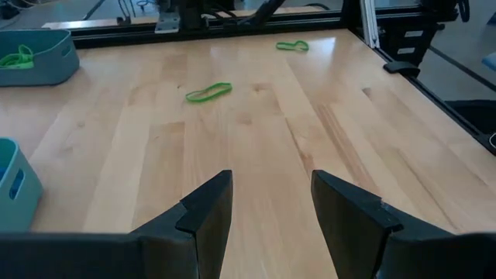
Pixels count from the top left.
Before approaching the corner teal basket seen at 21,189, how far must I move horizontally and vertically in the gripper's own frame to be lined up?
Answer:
left 223 millimetres / down 65 millimetres
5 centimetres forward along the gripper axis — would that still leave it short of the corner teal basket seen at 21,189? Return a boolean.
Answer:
true
